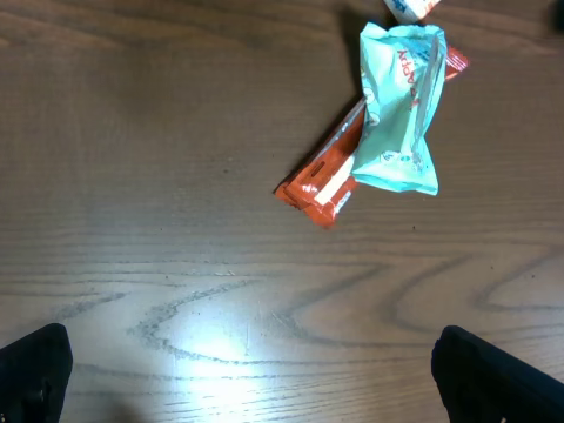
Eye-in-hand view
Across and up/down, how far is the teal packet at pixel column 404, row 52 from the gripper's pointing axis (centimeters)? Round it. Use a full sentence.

To center the teal packet at pixel column 404, row 52 on the tool axis, the gripper moves 11cm right and 6cm up.

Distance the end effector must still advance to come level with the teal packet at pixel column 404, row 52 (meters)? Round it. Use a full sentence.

In the pointing direction, the distance still to close between the jaws and the teal packet at pixel column 404, row 52 is 0.22m.

